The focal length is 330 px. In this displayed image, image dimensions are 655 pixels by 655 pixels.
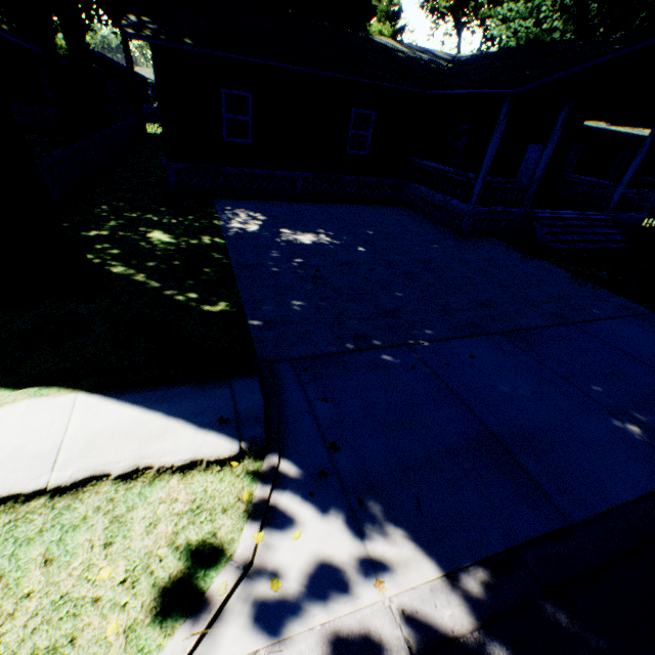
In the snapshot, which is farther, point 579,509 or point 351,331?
point 351,331

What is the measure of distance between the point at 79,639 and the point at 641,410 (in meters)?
6.98

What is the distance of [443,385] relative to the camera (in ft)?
16.2

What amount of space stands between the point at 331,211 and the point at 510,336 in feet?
29.4

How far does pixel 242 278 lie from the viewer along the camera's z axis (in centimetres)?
721

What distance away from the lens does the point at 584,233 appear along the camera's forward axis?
13.5 metres

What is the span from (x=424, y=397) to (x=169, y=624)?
3.57 meters

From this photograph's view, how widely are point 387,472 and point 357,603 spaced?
1.22 m

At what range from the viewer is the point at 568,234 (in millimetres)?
12961

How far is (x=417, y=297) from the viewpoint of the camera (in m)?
7.47

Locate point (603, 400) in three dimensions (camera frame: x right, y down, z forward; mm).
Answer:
(4218, 1119, 5008)

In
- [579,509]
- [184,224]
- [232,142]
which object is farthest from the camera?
[232,142]

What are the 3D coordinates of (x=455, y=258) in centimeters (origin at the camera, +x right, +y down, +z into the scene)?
(396, -213, 1009)

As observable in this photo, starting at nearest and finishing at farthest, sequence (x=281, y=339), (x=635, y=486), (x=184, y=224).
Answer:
(x=635, y=486) < (x=281, y=339) < (x=184, y=224)

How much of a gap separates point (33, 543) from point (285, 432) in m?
2.28

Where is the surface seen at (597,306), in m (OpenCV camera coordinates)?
(6.79, -0.53, 8.24)

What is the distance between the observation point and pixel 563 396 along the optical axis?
4.99 meters

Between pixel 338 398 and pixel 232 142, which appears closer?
pixel 338 398

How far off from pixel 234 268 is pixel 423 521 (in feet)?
20.7

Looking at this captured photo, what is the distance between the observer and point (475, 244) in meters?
11.7

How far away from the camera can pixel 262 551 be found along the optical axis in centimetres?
283

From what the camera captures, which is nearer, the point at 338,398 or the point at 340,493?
the point at 340,493

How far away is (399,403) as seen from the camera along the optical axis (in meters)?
4.46
